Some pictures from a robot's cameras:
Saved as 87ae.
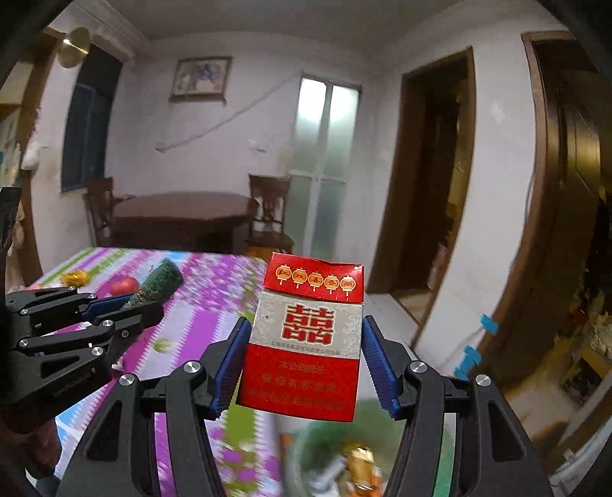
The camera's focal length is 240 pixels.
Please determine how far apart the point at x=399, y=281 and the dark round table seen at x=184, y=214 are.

Around 2.0 m

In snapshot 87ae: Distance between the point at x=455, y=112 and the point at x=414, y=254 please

Around 1.6 m

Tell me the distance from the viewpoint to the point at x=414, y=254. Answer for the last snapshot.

Around 2.2 m

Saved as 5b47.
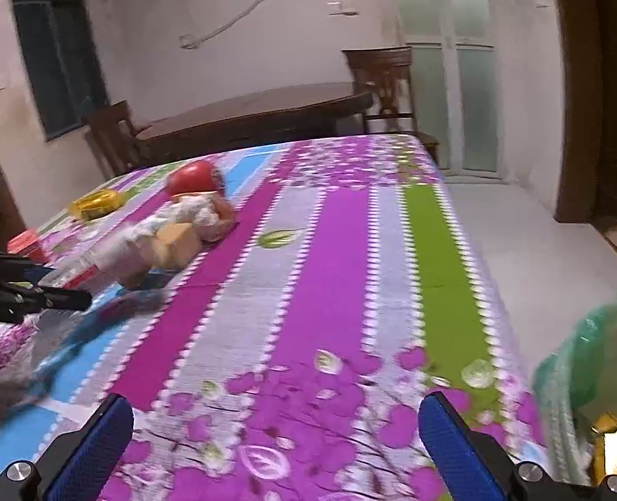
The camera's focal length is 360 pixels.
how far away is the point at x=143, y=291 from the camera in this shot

Around 0.3 m

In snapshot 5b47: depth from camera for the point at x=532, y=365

Around 1.0 m

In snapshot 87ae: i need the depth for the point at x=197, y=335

Around 0.4 m

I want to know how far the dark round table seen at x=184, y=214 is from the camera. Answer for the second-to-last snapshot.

Around 1.1 m

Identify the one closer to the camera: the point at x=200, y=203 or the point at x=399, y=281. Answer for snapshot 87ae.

The point at x=200, y=203

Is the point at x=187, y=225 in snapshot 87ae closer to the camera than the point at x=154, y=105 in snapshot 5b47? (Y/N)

Y

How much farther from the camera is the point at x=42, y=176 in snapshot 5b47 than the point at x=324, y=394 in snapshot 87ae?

1.3 m

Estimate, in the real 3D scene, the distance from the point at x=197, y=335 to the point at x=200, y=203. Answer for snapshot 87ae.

Around 1.3 m

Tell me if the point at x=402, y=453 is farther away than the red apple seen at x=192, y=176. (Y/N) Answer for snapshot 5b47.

N

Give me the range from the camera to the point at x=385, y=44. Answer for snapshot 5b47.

Around 1.9 m

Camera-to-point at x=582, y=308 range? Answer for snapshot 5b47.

Around 1.2 m

